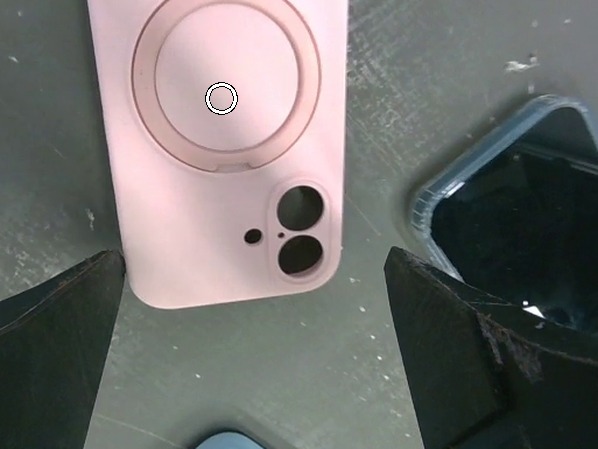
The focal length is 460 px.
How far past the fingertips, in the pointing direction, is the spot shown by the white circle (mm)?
Something like 31 millimetres.
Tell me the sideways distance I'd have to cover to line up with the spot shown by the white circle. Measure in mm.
Roughly 10 millimetres to the left.
